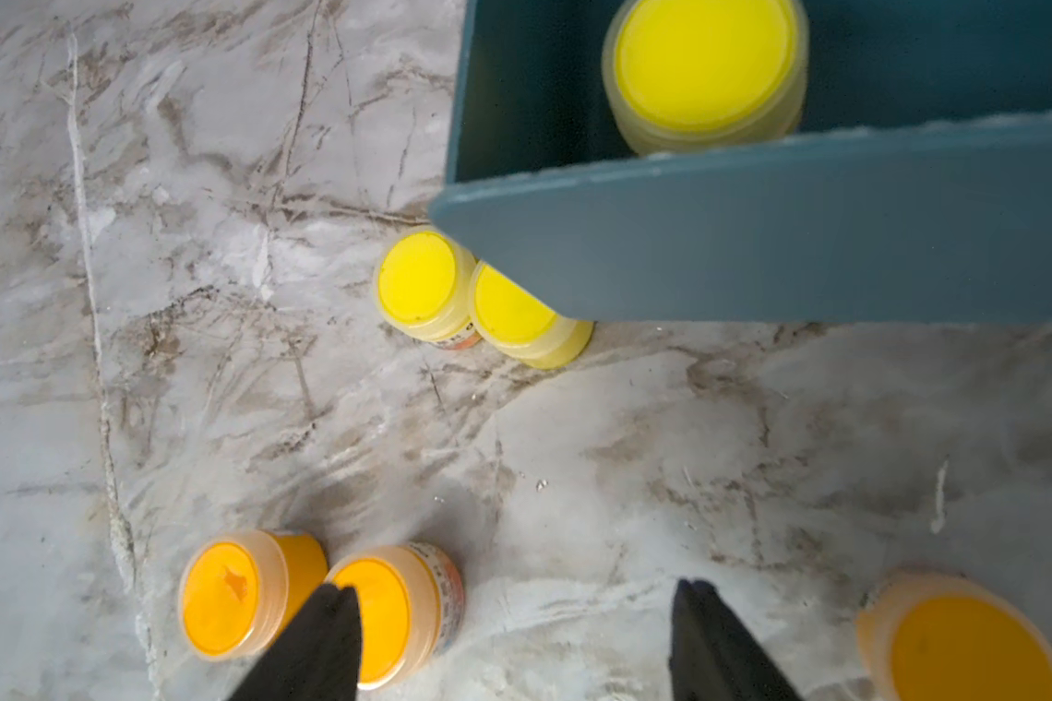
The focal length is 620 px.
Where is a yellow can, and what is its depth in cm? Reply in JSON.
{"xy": [709, 34], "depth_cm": 10.6}
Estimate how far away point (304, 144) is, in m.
0.281
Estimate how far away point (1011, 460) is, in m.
0.163
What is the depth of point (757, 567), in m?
0.175
